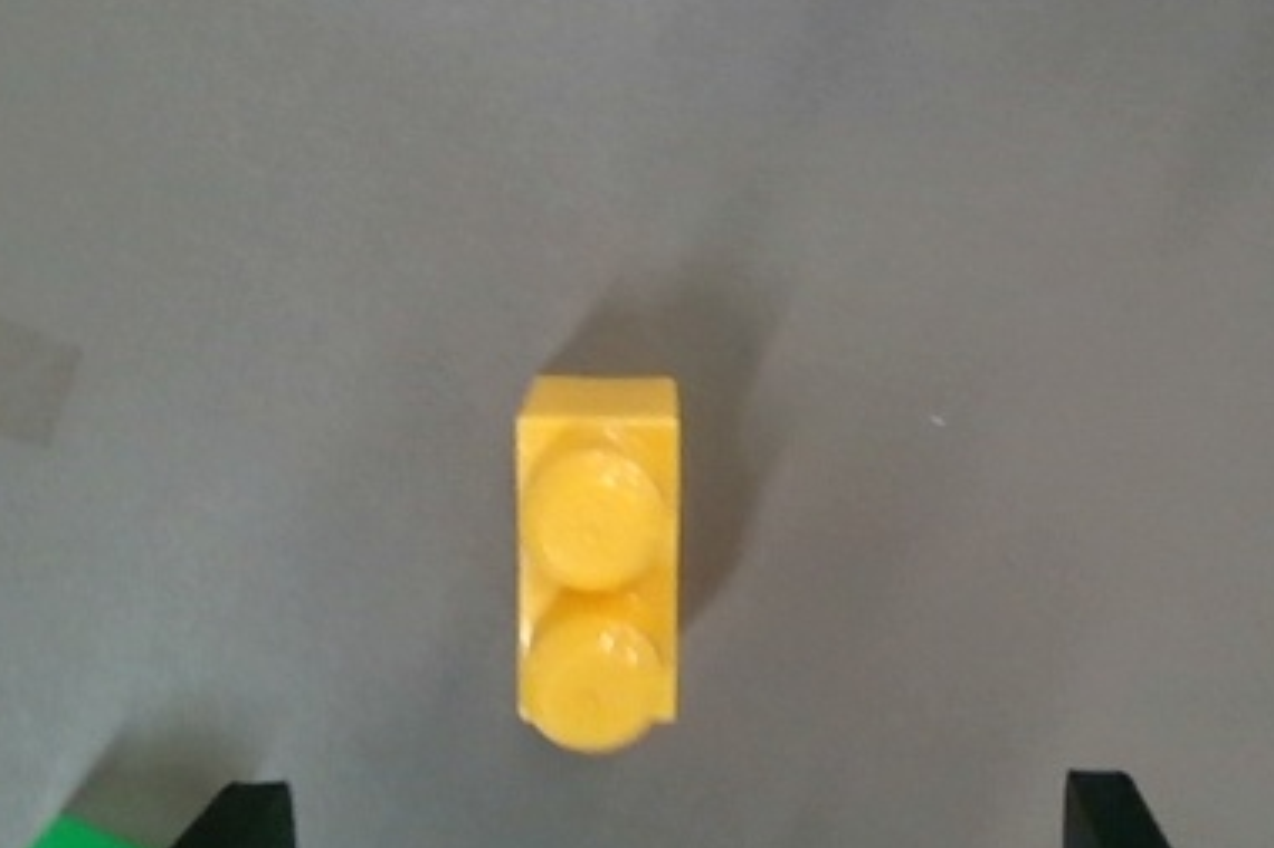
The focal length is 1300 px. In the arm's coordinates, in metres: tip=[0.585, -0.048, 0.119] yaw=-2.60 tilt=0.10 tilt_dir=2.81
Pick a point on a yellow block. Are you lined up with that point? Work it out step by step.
Yellow block: pixel (598, 440)
Spot straight below the gripper: (684, 560)
Offset right in the picture ≈ -0.016 m
Offset up in the picture ≈ 0.024 m
Picture right, in the arm's axes = (cos(yaw), sin(yaw)) = (cos(-2.60), sin(-2.60)) = (-0.857, -0.516)
Picture up, in the arm's axes = (-sin(yaw), cos(yaw)) = (0.516, -0.857)
Move = offset right × picture right + offset up × picture up = -0.016 × (-0.857, -0.516) + 0.024 × (0.516, -0.857) = (0.026, -0.012) m
New position = tip + move = (0.585, -0.048) + (0.026, -0.012) = (0.611, -0.060) m
Distance to move = √(0.026² + (-0.012)²) = 0.029 m
Lined up (within 0.02 m)? 0.029 ≥ 0.02, so no
